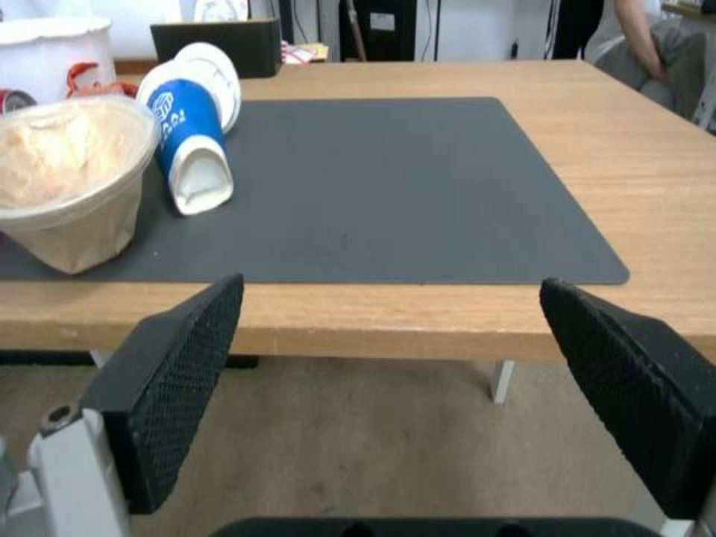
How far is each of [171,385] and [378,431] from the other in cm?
102.3

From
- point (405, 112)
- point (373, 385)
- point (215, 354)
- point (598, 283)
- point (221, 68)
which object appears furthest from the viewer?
point (373, 385)

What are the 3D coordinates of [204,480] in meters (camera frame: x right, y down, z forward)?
(-0.412, 0.418, 0.952)

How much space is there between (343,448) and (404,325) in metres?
0.854

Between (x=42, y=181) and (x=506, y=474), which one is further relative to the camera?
(x=506, y=474)

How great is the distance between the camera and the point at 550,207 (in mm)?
316

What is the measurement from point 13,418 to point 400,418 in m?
1.177

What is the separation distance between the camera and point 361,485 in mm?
934

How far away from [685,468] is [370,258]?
22.1 cm

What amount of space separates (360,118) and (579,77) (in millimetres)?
393

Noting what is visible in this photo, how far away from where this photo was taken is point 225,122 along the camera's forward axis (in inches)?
18.03

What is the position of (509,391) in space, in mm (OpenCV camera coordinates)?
(463, 281, 1113)

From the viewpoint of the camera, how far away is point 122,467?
0.065m

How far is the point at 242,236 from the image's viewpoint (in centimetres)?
31.1

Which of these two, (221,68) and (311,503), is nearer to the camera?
(221,68)

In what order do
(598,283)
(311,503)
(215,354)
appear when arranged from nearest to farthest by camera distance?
1. (215,354)
2. (598,283)
3. (311,503)

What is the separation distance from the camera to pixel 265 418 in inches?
42.25

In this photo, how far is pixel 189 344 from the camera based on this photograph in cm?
8.1

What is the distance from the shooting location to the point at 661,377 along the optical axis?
0.246 feet

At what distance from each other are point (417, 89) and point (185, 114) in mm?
392

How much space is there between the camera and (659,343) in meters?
0.082

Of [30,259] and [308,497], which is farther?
[308,497]

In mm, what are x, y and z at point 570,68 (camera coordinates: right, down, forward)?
(388, -281, 661)
